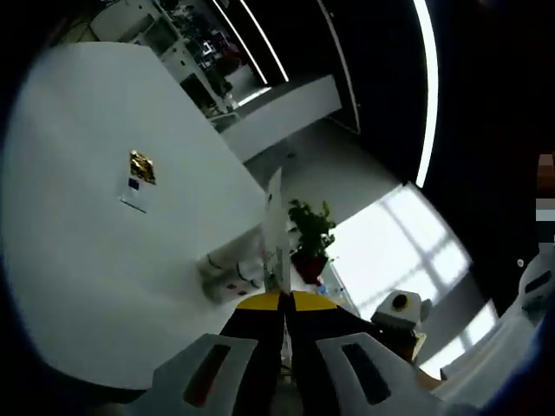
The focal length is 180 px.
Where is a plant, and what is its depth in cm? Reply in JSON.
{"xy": [313, 225], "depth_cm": 104.5}
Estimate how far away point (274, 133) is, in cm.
296.6
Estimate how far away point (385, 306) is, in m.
0.215
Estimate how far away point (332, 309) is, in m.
0.082
